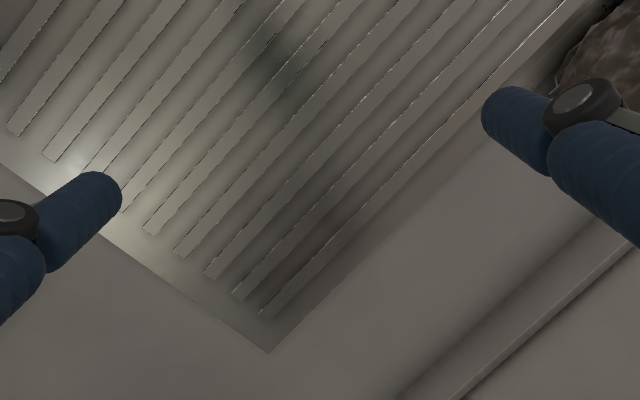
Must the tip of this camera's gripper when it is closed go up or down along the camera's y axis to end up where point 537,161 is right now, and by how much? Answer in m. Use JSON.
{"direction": "up", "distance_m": 0.028}

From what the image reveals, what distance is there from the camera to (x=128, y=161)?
0.437 metres

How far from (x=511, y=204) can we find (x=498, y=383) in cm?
16.6

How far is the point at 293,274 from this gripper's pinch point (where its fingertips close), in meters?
0.325

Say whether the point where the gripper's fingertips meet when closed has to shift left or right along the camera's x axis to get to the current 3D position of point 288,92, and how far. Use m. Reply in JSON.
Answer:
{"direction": "left", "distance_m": 0.027}

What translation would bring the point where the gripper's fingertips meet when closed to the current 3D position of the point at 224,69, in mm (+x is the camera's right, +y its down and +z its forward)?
(-78, -126, 251)

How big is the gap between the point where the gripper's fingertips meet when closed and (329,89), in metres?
0.287

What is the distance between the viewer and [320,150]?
446mm

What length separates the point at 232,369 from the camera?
0.516 meters

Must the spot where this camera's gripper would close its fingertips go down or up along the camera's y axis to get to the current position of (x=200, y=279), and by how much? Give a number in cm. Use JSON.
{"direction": "down", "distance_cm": 5.6}

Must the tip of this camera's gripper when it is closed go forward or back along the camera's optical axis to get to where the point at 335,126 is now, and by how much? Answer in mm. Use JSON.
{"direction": "forward", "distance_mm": 277}

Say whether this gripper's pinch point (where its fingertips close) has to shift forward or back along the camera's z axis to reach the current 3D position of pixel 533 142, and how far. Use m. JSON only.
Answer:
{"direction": "back", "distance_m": 0.054}

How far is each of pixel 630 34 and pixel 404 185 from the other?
0.212 metres

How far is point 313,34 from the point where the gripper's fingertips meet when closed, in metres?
0.292

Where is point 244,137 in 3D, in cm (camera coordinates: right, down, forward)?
(-6.5, -5.4, 43.9)

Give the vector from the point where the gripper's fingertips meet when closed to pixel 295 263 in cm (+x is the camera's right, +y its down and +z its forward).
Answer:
(-2.3, 4.1, 31.6)

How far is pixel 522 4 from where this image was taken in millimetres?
421

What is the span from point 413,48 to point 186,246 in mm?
263

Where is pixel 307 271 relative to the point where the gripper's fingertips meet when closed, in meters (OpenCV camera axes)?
(-0.012, 0.049, 0.317)

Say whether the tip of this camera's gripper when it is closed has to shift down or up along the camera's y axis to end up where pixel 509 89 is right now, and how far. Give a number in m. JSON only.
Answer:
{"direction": "up", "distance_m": 0.049}
